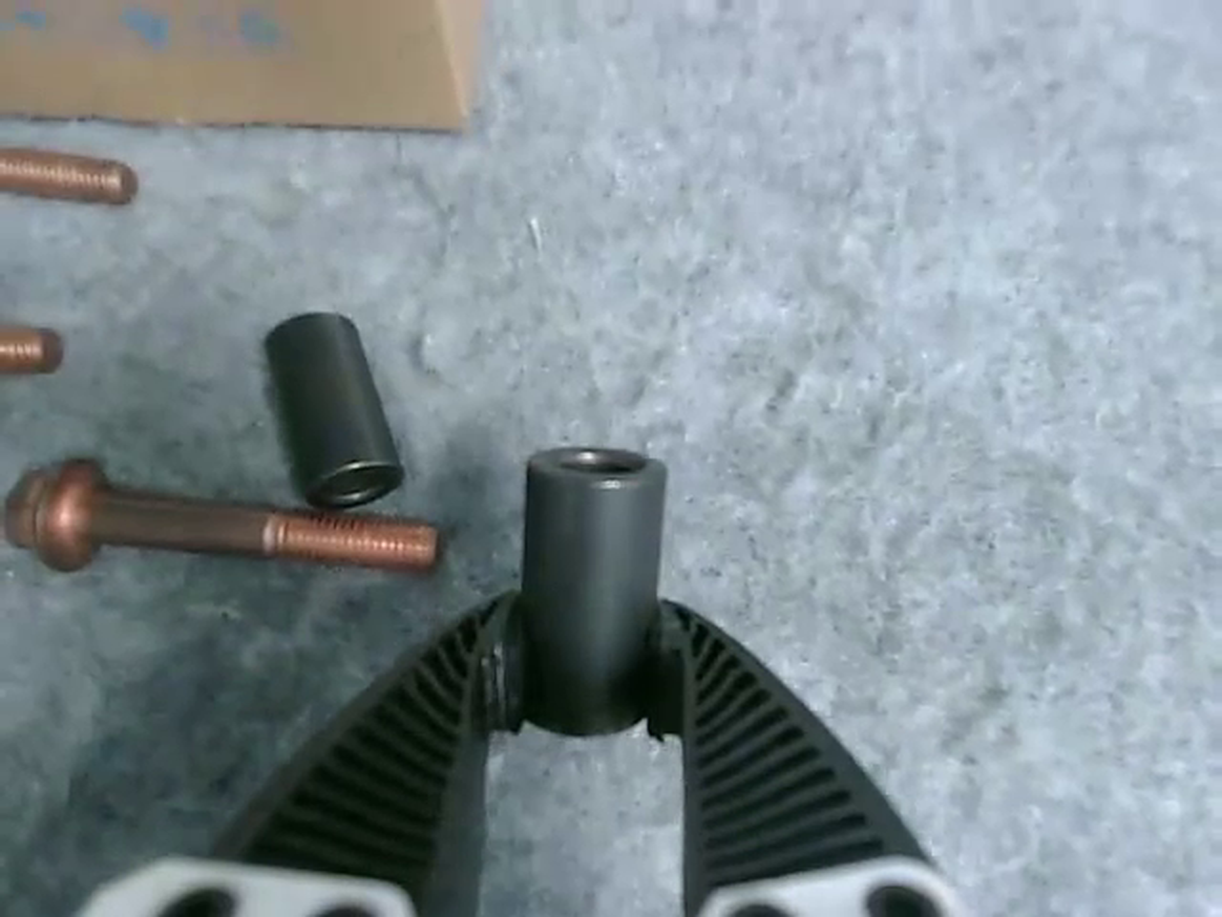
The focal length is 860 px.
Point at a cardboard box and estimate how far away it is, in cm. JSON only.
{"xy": [197, 62], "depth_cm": 17.7}
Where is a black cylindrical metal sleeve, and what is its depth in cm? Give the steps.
Pixel: (333, 419)
Opposite edges: (297, 318), (359, 505)
Apparent span = √((359 − 297)² + (505 − 318)²) = 197 px
Actual span ≈ 3.8 cm
Depth = focal length × actual span ÷ apparent span = 860 × 3.8 ÷ 197 = 16.6 cm
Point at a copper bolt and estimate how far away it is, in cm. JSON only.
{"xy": [41, 172], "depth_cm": 18.5}
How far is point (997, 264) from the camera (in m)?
0.185
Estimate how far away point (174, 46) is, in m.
0.173
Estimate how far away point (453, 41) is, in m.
0.174
